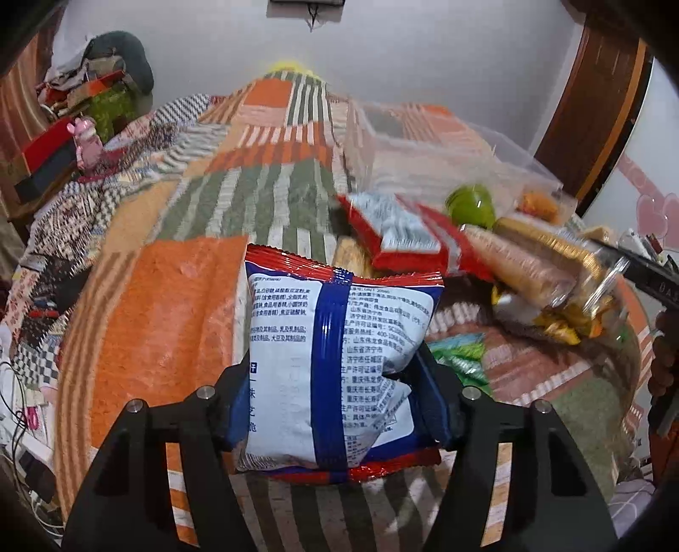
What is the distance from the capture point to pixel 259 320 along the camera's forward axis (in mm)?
93

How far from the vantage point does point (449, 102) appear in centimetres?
142.0

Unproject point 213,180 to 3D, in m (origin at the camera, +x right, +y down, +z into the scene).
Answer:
(-0.151, -0.112, 0.268)

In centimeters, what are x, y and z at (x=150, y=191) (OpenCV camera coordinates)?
(-24.7, -10.8, 25.9)

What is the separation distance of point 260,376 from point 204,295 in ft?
0.364

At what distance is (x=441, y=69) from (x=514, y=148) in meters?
1.531

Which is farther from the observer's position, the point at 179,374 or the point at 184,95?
the point at 184,95

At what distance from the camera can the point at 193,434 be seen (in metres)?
0.054

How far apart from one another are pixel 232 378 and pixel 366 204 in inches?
5.84

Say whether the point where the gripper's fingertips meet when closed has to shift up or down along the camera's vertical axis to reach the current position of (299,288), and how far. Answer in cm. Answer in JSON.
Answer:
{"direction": "up", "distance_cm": 3.0}

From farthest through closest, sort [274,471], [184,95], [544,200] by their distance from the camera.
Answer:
1. [184,95]
2. [544,200]
3. [274,471]

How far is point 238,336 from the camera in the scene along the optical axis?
6.02 inches

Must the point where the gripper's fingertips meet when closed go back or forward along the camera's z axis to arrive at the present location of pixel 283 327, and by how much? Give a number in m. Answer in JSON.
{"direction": "back", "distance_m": 0.040}

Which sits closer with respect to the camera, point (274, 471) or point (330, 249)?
point (274, 471)

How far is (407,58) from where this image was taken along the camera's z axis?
1156 millimetres

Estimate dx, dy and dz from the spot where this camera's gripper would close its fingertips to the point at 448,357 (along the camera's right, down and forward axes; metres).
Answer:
(0.060, 0.011, 0.001)

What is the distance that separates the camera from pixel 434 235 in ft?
0.520

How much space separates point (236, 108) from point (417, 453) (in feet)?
2.268

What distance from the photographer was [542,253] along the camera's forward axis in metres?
0.153

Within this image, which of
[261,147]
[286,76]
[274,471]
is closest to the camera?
[274,471]

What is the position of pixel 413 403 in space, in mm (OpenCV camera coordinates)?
(28, 48, 87)

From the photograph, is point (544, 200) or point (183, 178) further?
point (183, 178)

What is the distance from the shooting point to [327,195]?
0.796 feet

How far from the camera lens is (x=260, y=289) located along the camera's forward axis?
99mm

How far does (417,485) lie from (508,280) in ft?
0.453

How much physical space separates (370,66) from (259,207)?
1.553m

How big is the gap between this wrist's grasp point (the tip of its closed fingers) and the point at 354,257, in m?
0.061
